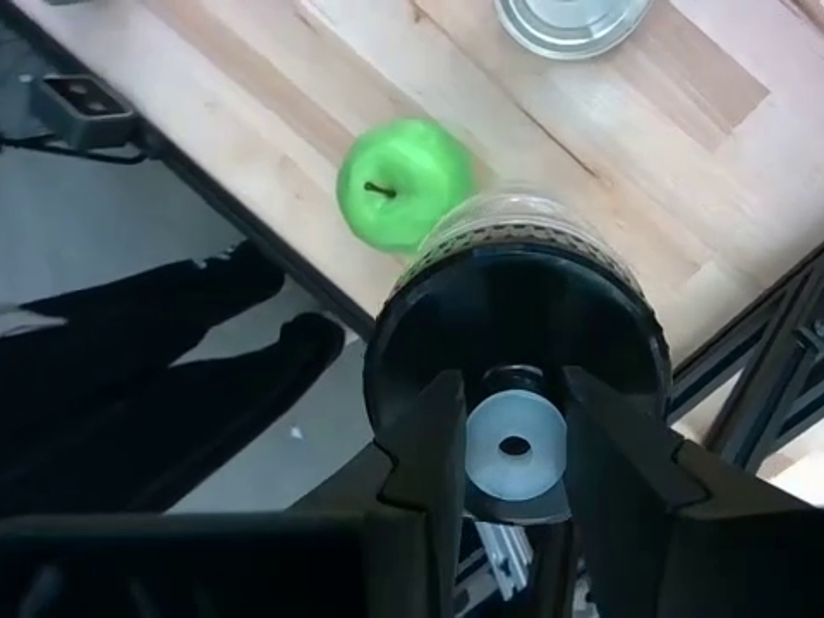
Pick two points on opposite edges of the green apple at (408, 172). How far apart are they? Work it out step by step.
Actual size ≈ 7.7 cm
Opposite edges: (351, 230), (449, 132)
Size in the image = √((449 − 351)² + (230 − 132)²) = 139 px
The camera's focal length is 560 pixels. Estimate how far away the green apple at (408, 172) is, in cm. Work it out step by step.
Depth = focal length × actual size / size in the image = 560 × 7.7 / 139 = 31.0 cm
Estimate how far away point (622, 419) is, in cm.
8.3
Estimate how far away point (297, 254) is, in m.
0.413
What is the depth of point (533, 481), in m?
0.107
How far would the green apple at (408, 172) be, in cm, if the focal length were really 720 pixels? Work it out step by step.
Depth = focal length × actual size / size in the image = 720 × 7.7 / 139 = 39.9 cm
